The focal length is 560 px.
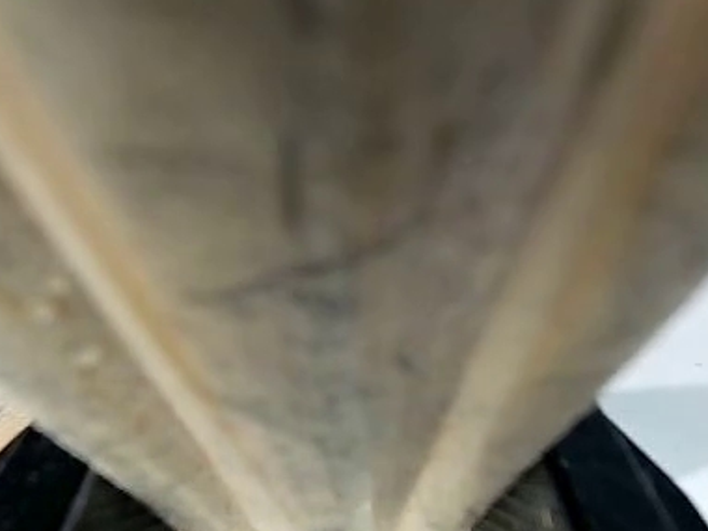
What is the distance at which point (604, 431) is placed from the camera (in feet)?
0.215

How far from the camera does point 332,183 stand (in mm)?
44

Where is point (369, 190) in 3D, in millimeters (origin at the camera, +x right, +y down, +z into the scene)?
(1, -6, 44)

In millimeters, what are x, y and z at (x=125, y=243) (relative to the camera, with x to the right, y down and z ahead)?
(-19, -2, 47)

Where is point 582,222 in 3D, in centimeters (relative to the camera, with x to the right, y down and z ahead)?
(1.9, -0.3, 4.7)

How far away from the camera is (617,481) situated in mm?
61

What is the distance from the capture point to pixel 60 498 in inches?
2.29

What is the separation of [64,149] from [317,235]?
0.020 metres

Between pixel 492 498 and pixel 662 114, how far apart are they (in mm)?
47

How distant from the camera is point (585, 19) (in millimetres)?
40

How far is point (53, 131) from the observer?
4.3 cm

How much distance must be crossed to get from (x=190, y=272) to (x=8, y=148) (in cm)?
1.7

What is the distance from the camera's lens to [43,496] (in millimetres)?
58

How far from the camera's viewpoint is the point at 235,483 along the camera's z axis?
0.211ft

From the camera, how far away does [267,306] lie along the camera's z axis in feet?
0.164

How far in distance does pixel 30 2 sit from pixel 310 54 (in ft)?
0.061
